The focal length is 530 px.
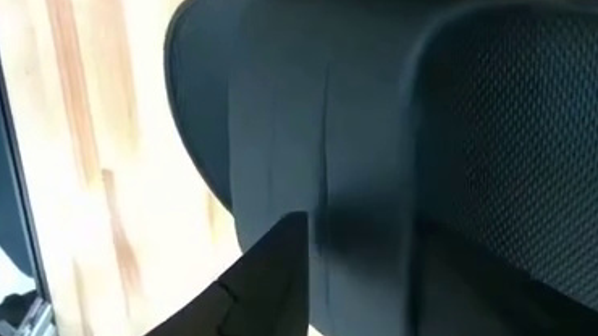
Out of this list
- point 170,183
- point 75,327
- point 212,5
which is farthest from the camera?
point 75,327

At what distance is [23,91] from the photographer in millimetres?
309

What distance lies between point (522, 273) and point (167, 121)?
17.5cm

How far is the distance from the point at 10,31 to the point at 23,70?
25 mm

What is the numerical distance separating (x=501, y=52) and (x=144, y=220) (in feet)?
0.637

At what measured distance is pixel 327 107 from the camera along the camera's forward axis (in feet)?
0.355

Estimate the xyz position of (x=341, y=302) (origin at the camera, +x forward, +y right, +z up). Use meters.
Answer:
(0.110, 0.009, -0.028)

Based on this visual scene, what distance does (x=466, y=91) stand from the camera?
0.100m

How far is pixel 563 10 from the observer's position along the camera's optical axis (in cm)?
9.5

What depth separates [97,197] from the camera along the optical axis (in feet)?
0.899

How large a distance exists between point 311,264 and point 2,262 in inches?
69.67

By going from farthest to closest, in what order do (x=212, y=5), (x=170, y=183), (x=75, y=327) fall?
(x=75, y=327)
(x=170, y=183)
(x=212, y=5)

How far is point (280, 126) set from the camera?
0.403ft

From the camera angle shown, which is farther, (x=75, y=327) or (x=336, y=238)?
(x=75, y=327)

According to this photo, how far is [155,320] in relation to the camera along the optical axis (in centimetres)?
26.3

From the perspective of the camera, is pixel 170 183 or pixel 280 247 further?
pixel 170 183

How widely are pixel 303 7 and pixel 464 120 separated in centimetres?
4.7

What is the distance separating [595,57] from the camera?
9.4 cm

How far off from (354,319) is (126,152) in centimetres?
17.2

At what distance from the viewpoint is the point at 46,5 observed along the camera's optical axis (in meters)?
0.272

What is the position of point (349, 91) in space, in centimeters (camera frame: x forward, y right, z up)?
(10.2, 1.0, 1.5)

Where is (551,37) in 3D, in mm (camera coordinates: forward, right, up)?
(96, 47, 24)
